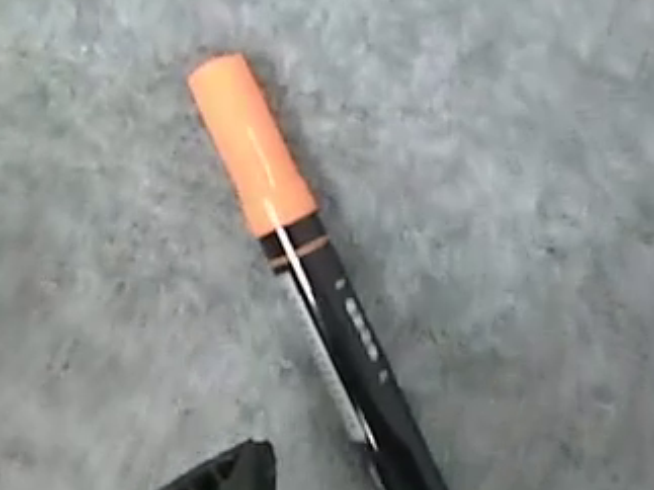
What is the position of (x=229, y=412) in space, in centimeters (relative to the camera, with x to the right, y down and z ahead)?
(-1.6, 2.7, 14.5)

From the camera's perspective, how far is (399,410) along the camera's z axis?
0.141m

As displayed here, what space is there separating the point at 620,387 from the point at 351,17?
0.248 feet

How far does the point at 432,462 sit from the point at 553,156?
5.4cm

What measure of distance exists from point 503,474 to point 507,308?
2.8 cm

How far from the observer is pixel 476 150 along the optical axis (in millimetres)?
151

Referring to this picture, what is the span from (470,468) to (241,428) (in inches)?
1.52

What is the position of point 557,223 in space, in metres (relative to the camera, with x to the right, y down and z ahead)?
(0.038, -0.004, 0.152)

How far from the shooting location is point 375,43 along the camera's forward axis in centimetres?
15.0

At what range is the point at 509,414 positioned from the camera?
15.0 cm

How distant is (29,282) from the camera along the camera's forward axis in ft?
0.470

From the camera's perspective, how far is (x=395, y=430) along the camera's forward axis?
0.140m

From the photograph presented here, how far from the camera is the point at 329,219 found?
148 millimetres

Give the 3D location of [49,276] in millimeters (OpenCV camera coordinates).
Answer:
(-43, 5, 144)

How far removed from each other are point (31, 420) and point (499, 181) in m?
0.084

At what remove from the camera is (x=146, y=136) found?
14.6 centimetres

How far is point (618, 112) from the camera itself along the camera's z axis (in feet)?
0.503

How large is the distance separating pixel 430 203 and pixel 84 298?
0.057m
